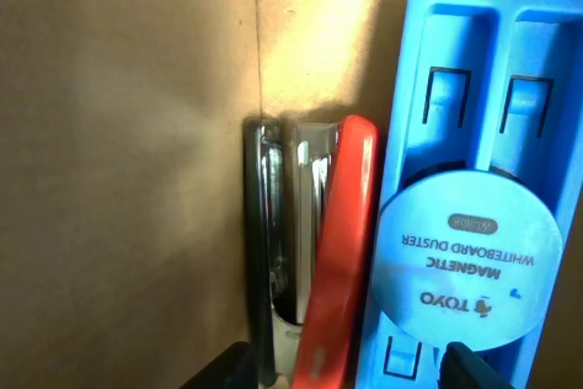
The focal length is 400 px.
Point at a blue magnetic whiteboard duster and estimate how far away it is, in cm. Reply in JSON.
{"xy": [486, 185], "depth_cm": 10.1}
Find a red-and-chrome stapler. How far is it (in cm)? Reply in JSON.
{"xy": [321, 277], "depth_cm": 12.4}
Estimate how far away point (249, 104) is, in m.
0.128
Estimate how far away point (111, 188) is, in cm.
7.7
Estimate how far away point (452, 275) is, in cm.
10.8
